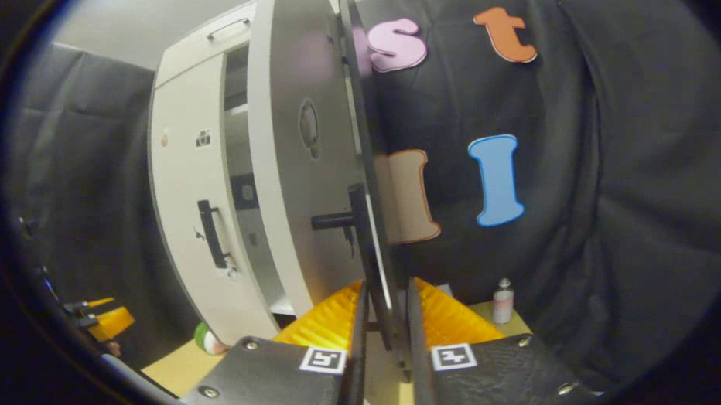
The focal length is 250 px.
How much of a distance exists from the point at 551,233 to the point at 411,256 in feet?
1.626

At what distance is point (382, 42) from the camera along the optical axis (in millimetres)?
655

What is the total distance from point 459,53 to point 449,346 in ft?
2.848

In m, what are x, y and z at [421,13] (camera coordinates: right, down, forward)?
(0.199, -0.767, 0.622)

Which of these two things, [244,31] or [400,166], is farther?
[400,166]

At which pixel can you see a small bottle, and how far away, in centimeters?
(502,301), 59.6 centimeters

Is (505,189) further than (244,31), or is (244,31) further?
(505,189)

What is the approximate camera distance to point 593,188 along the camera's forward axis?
57.3cm

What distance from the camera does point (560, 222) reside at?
639 mm

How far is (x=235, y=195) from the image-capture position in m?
0.749

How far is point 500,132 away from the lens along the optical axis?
64.1 cm

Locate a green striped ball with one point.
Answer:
(202,336)

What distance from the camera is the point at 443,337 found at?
0.080m

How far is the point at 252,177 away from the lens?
0.744 meters

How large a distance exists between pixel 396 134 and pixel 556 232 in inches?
26.19

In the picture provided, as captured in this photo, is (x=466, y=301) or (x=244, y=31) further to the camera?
(x=466, y=301)

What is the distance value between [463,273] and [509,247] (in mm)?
183

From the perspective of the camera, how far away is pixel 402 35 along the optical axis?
64.1 cm

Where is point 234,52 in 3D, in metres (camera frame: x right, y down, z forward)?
(-0.291, -0.358, 0.396)
